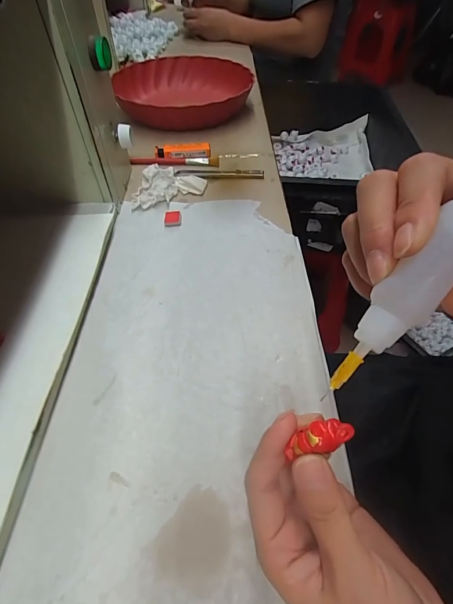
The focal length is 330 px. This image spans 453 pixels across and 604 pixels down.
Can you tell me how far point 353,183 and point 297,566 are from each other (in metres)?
0.570

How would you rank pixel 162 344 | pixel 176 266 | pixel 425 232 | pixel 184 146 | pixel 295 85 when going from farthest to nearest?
pixel 295 85, pixel 184 146, pixel 176 266, pixel 162 344, pixel 425 232

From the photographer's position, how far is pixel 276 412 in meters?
0.249

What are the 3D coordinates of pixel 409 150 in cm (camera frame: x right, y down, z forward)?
(44.1, -36.6, 80.5)

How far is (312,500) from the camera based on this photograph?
5.72 inches

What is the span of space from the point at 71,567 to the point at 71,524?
22mm

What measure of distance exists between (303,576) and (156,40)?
3.626ft

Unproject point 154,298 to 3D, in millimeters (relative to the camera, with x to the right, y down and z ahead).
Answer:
(-70, -4, 323)

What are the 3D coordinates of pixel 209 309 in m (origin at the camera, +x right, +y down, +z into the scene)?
(-0.016, 0.007, 0.313)

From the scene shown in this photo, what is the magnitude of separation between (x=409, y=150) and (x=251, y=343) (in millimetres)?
779

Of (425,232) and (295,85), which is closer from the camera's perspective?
(425,232)

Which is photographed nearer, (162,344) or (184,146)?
(162,344)

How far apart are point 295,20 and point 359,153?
37.4cm

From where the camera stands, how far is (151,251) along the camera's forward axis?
1.226 feet

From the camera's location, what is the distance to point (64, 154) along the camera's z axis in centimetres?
35.3

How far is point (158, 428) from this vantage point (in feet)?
0.794

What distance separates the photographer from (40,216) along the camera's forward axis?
38.8 centimetres

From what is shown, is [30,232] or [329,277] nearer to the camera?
[30,232]

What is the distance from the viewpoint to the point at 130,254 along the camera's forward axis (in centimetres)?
37.0

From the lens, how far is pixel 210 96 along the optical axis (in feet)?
2.208

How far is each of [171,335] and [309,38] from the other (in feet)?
3.060

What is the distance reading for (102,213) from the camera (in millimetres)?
376

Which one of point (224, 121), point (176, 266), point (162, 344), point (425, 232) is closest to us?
point (425, 232)
